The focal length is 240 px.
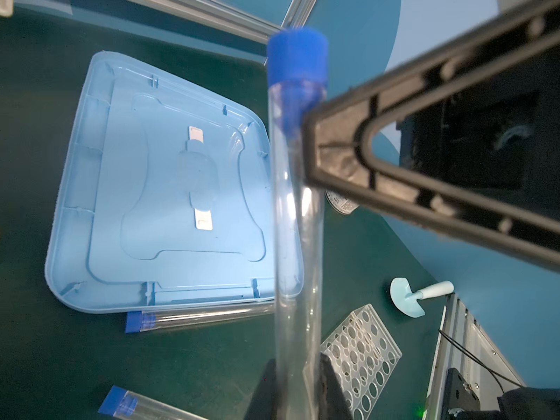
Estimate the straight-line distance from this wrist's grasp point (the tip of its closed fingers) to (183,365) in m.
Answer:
0.156

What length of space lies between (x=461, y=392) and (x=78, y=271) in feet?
1.797

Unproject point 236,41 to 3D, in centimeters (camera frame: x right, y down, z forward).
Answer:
(-9.1, -33.5, 55.1)

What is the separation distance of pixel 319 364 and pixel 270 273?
0.737 feet

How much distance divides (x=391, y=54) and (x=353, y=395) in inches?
23.38

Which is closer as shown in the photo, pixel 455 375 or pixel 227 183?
pixel 227 183

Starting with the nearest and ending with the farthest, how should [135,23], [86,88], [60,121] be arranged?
[60,121], [86,88], [135,23]

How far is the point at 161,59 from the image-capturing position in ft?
1.387

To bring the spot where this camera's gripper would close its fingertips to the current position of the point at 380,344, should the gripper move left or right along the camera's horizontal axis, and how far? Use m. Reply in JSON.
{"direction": "right", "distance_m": 0.143}

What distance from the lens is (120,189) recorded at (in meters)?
0.255

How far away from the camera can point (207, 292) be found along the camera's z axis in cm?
24.0

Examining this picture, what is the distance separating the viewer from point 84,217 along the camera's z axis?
8.75 inches

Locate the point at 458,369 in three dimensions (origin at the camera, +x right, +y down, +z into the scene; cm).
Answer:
(32.9, 27.2, 38.7)

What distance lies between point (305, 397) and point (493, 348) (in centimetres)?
70.7

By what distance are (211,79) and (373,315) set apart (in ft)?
1.577

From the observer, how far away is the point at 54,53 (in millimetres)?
318

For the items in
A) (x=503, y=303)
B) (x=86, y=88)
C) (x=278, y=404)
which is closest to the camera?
(x=278, y=404)

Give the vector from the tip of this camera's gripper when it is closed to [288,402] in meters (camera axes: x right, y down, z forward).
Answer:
(-0.002, -0.005, -0.022)

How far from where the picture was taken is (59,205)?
21.1 cm

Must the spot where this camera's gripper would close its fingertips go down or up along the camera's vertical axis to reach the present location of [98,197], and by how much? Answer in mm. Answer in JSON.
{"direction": "up", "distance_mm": 69}

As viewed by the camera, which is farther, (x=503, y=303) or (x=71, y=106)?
(x=503, y=303)

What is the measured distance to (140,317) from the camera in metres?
0.196

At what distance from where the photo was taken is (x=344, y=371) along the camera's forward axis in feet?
0.871

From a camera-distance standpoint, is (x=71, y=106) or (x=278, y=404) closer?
(x=278, y=404)

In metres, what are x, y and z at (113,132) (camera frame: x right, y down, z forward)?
(-0.186, -0.080, 0.287)

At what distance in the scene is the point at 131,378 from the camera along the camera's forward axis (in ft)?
0.586

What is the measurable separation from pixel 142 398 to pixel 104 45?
423 millimetres
